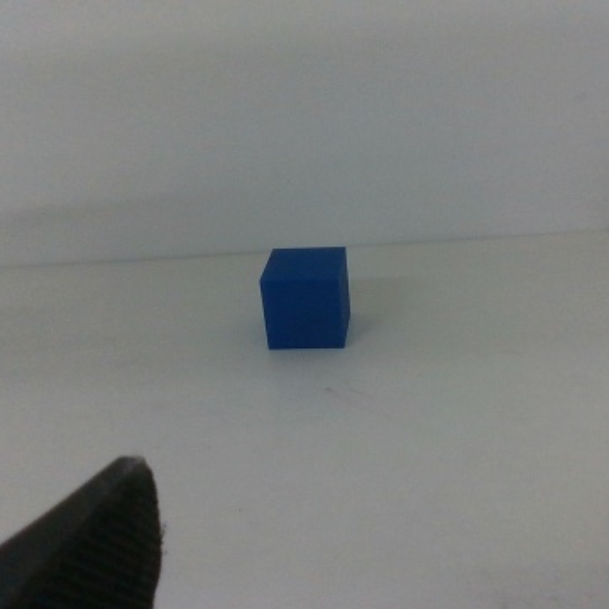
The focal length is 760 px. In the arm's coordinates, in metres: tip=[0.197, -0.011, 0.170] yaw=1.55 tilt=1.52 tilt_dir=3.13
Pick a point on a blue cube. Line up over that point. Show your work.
Blue cube: pixel (303, 279)
Where the gripper would land: below the picture
Gap right in the picture: about -0.042 m
Gap up in the picture: about 0.338 m
Picture right, in the arm's axes = (cos(yaw), sin(yaw)) = (cos(1.55), sin(1.55)) = (0.021, 1.000)
Picture up, in the arm's axes = (-sin(yaw), cos(yaw)) = (-1.000, 0.021)
Move = gap right * picture right + gap up * picture up = -0.042 * (0.021, 1.000) + 0.338 * (-1.000, 0.021) = (-0.339, -0.035) m
Target = tip + move = (0.197, -0.011) + (-0.339, -0.035) = (-0.142, -0.046) m
Length of the move = sqrt((-0.339)^2 + (-0.035)^2) = 0.341 m
Lined up already (within 0.02 m)? 0.341 >= 0.02, so no
